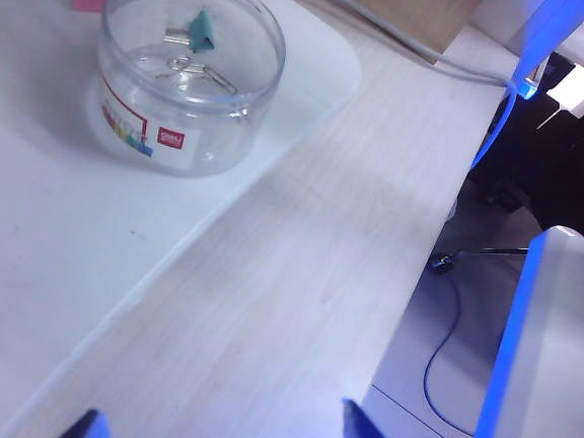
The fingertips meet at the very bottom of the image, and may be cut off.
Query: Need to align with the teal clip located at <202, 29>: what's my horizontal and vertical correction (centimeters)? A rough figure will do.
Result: 4 to the left, then 5 up
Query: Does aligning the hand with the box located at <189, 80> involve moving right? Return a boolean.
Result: false
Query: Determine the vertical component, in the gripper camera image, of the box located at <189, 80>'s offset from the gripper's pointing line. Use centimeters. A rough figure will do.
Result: 2 up
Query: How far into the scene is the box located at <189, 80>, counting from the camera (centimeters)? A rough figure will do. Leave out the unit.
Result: 31
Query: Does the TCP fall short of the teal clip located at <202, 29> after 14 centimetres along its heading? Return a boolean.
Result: true
